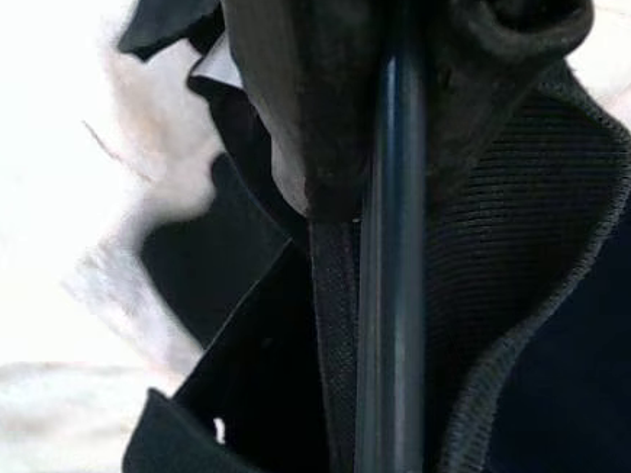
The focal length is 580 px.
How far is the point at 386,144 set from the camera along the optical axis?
2.65 inches

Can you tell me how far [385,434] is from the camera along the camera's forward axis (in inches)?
2.78

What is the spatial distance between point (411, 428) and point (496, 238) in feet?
0.139

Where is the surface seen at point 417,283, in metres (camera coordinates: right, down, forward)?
(0.013, 0.006, 0.073)

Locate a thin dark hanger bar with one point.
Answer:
(389, 334)

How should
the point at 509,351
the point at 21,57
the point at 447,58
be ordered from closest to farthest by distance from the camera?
the point at 447,58
the point at 509,351
the point at 21,57

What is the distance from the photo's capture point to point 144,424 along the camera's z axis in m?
0.148

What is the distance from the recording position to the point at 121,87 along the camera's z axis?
62.5 centimetres

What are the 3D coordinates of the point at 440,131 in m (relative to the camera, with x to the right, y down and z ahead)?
(0.016, -0.013, 0.073)

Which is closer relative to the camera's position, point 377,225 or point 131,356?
point 377,225

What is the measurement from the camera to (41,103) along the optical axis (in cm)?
61.3

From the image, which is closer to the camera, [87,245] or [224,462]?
[224,462]

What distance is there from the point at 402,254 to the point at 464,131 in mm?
18

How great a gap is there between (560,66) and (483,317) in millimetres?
43

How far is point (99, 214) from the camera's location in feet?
2.125

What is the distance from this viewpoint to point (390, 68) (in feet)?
0.207

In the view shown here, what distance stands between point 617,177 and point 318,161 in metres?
0.056

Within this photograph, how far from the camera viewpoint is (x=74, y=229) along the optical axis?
2.118 ft
